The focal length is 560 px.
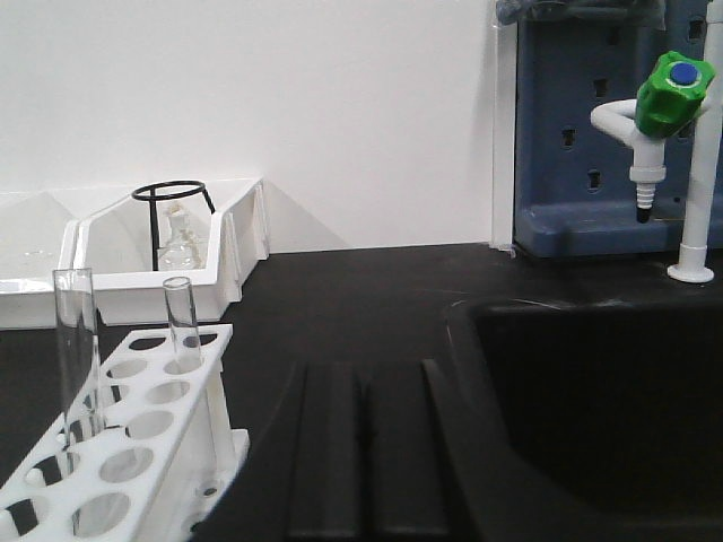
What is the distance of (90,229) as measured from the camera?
0.605 m

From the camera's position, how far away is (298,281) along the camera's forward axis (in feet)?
2.271

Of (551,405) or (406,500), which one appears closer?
(406,500)

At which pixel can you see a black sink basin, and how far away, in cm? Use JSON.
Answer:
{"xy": [599, 408], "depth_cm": 59.9}

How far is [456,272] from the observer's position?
68.3 centimetres

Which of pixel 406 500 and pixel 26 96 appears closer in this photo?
pixel 406 500

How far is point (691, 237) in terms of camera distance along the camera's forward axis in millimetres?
596

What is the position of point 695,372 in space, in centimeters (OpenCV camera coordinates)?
(33.9, 12.1, 57.9)

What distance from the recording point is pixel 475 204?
0.761 metres

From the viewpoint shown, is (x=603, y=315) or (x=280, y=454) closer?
(x=280, y=454)

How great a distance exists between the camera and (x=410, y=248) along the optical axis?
773mm

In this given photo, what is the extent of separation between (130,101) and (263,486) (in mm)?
760

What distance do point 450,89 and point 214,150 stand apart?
0.321 m

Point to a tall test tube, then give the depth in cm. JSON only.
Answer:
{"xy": [78, 351], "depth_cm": 27.0}

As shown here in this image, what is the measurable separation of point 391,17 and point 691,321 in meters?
0.476

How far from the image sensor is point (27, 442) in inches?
16.87

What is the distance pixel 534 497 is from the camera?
7.1 cm

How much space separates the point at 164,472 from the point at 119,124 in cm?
61.5

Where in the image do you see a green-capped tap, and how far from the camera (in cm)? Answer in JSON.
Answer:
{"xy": [667, 95], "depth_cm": 36.9}

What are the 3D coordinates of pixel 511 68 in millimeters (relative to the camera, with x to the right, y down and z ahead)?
(181, -226, 688)

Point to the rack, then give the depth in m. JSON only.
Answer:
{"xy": [137, 434], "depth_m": 0.274}
